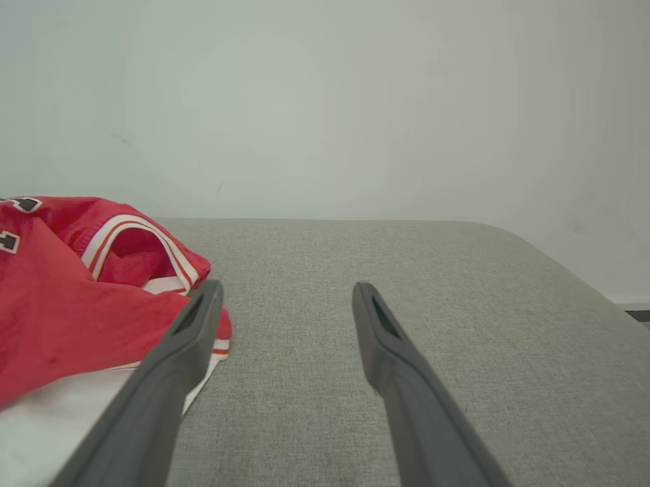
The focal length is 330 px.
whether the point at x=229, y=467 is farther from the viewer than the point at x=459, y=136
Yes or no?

no

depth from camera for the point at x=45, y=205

21cm

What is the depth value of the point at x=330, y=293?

30cm

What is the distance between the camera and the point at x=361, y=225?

46cm

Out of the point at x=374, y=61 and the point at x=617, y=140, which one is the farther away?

the point at x=617, y=140

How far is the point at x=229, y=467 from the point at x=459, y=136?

64cm

